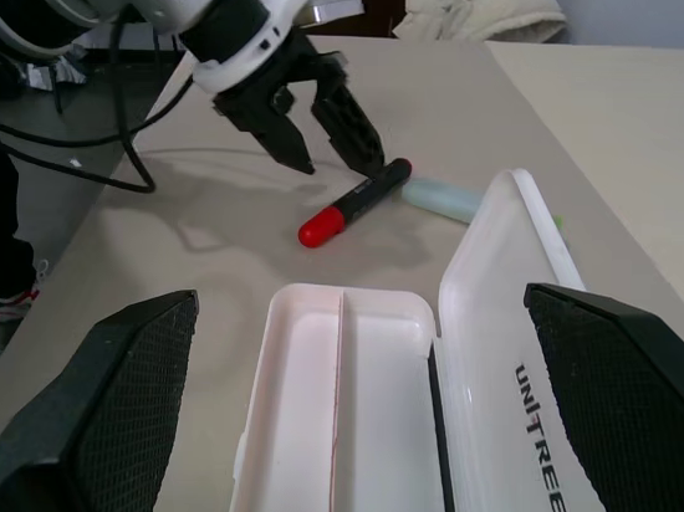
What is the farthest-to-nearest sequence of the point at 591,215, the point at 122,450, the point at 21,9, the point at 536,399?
1. the point at 591,215
2. the point at 21,9
3. the point at 536,399
4. the point at 122,450

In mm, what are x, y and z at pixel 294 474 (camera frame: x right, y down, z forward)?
(-21, 95, 212)

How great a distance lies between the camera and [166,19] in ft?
0.80

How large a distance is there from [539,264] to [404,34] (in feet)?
3.73

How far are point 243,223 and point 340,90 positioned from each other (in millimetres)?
116

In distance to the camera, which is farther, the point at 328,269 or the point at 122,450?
the point at 328,269

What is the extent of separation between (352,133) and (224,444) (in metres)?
0.19

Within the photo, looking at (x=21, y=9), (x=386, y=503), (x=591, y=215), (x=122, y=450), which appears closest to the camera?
(x=122, y=450)

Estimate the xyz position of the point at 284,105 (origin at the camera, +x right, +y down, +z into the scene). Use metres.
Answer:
(-0.034, -0.087, 0.282)

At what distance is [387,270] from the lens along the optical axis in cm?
31.2

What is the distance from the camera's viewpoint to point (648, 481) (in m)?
0.07

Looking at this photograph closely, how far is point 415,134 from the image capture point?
442mm

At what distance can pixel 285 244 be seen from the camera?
0.33 metres

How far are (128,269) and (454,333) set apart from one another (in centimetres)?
20.0

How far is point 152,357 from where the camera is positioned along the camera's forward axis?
2.98 inches

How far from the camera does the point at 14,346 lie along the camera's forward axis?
10.11 inches

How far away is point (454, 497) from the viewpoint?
20.1 cm

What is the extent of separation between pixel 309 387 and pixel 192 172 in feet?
0.70

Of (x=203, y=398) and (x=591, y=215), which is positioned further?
(x=591, y=215)

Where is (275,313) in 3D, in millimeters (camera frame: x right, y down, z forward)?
(-37, 32, 268)

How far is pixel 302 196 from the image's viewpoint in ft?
1.20

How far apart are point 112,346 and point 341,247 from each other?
0.26 meters

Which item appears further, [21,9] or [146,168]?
[146,168]
